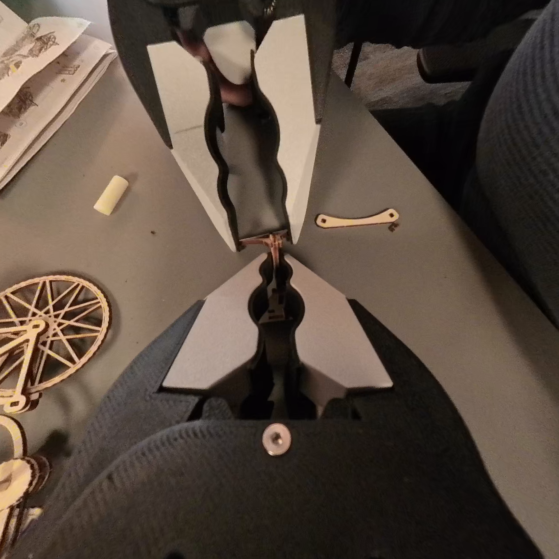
depth at the pale short cylinder @ column 110, row 195 = 15.8 centimeters
the spot at pixel column 340, row 399 camera range = 6.2 centimeters
estimated 3D distance, the spot at pixel column 138, row 231 to the grey counter @ column 378, row 302 = 16.6 centimeters
farther of the thin flat wooden strip @ column 275, row 252 and the loose curved wooden link @ column 357, row 220 = the loose curved wooden link
the grey counter @ column 378, row 302 depth from viewpoint = 14.8 centimeters
Euclidean the pale short cylinder @ column 110, row 195–the thin flat wooden strip @ column 275, row 252 = 12.1 centimeters
